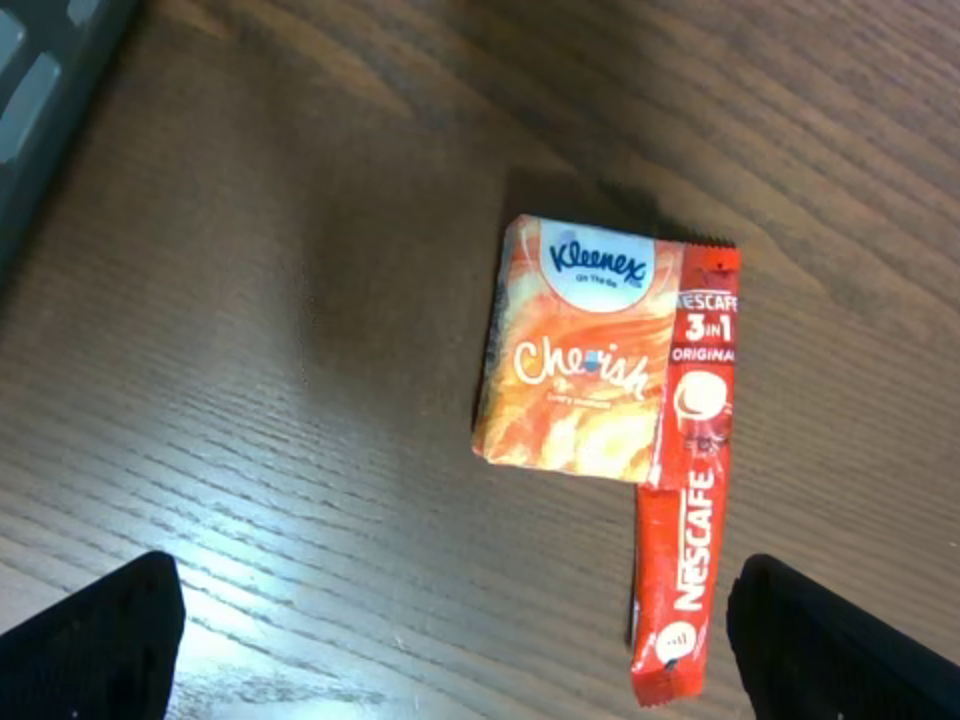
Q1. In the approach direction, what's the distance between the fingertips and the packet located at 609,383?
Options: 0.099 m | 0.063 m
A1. 0.099 m

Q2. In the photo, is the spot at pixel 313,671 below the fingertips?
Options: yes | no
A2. yes

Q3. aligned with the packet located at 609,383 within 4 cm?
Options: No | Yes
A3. No

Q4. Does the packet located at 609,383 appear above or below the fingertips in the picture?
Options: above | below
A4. above

